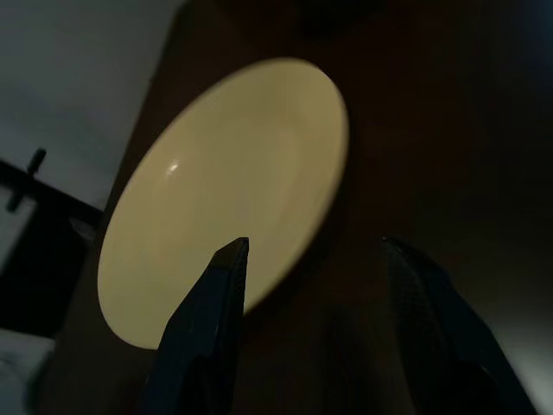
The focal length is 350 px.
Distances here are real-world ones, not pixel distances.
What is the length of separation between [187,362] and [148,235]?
224 millimetres

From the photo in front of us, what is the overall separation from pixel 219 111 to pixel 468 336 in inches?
9.93

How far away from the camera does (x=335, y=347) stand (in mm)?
142

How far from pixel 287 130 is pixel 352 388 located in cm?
15.2

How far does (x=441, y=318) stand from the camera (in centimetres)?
7.1

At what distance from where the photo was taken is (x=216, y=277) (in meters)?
0.080

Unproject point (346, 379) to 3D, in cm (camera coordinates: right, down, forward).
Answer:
(2.7, 6.8, 13.4)

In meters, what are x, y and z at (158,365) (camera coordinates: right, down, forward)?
(-0.021, 0.029, 0.063)

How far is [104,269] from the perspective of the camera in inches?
10.29

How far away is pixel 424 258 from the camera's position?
0.091 metres

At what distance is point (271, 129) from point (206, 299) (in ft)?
0.592

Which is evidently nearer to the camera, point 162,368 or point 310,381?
point 162,368

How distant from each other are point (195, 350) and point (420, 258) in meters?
0.061

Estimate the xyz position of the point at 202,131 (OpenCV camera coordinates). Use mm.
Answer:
(-61, -58, 291)

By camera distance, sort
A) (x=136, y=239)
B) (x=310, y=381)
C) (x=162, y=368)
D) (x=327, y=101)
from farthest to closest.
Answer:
(x=136, y=239) > (x=327, y=101) > (x=310, y=381) > (x=162, y=368)

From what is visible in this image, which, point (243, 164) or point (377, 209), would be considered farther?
point (243, 164)

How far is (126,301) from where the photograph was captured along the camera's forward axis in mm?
232

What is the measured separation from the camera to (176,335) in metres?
0.068

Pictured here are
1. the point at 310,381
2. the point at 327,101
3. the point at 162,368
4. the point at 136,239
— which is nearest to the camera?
the point at 162,368

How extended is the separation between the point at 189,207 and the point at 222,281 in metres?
0.190

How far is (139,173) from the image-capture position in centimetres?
30.7

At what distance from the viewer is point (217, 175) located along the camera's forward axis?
0.846ft

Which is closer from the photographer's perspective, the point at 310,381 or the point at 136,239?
the point at 310,381
